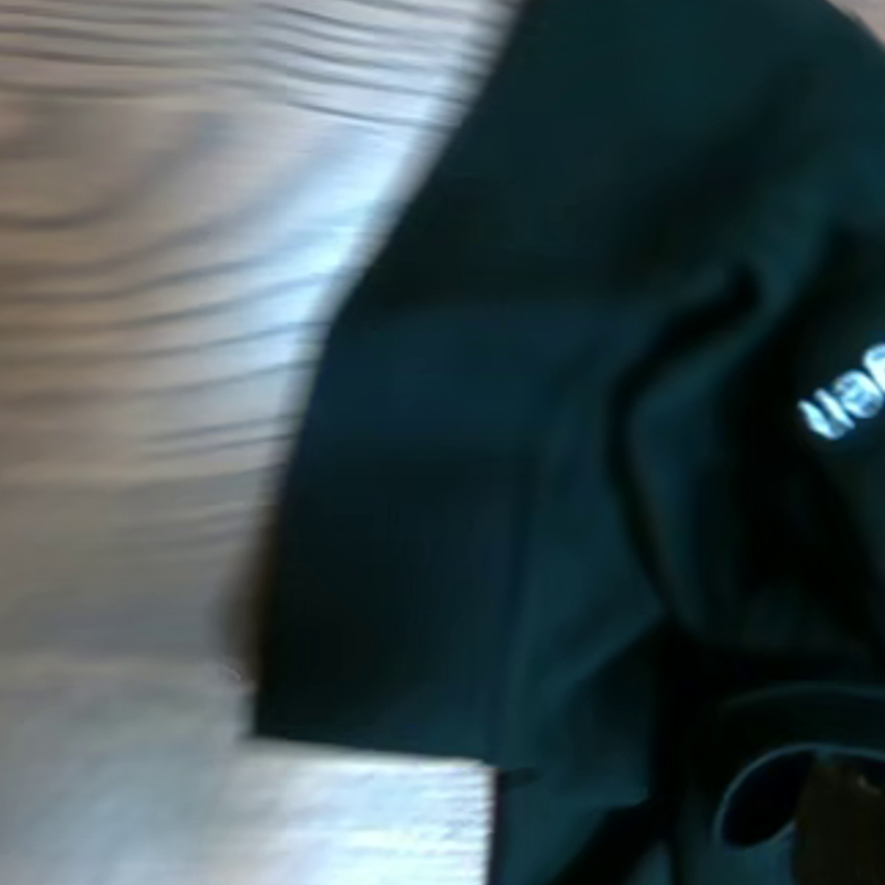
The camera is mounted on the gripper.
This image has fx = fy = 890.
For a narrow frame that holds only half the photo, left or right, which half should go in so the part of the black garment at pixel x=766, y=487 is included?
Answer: Right.
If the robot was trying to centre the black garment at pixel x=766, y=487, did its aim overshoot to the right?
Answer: No.
